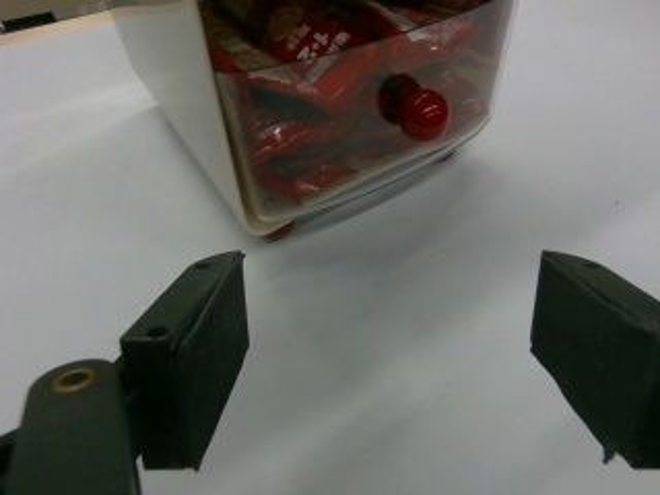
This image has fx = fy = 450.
What depth would a depth sensor at the camera report for the red knob at x=415, y=104 (m)? No need to be exact.
Answer: around 0.15m
From this vantage point, how far off is the spot at pixel x=658, y=48 (m)? No need to be exact.
Answer: around 0.29m
Say whether the spot at pixel x=64, y=184 sits closer to the lens than the spot at pixel x=460, y=341 does. Reply YES or NO.
Answer: NO
